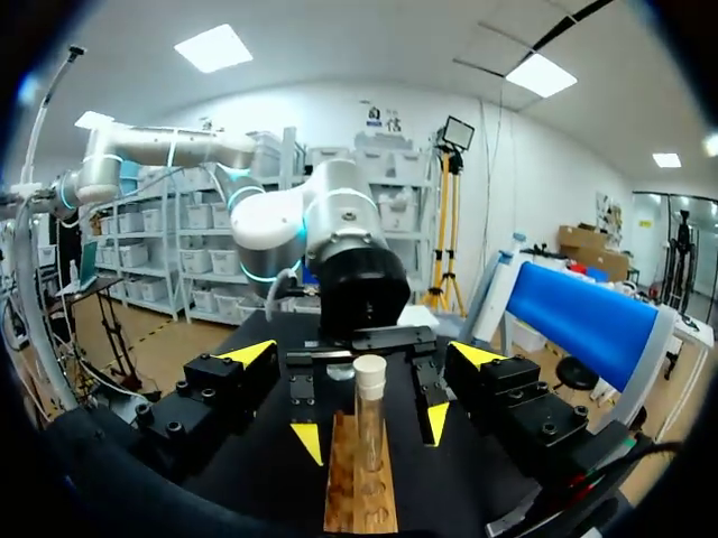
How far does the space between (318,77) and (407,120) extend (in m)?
1.11

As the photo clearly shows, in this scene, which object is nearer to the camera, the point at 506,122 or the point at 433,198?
the point at 433,198

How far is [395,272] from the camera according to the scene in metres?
0.16

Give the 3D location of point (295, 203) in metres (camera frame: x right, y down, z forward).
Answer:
(-0.092, -0.079, 0.303)

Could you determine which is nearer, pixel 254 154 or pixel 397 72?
pixel 254 154

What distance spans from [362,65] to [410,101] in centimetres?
65.5

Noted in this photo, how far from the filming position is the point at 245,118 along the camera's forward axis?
2069mm

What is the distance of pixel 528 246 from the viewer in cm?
245.8

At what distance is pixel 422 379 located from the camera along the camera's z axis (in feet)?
0.59

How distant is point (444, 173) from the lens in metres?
1.60

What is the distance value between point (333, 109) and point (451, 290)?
91.12 inches

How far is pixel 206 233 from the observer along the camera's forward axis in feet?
5.85

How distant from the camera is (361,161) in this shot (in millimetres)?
1752

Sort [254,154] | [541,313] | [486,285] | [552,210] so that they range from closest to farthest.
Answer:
1. [541,313]
2. [486,285]
3. [254,154]
4. [552,210]

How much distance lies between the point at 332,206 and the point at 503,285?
0.23m

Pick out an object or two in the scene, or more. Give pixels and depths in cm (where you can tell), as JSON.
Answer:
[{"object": "rack", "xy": [359, 499]}, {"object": "capped tube", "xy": [368, 432], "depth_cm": 14.8}]

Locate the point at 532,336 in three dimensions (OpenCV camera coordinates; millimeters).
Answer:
(1477, 657, 1617)

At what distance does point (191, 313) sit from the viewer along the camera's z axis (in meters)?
1.93
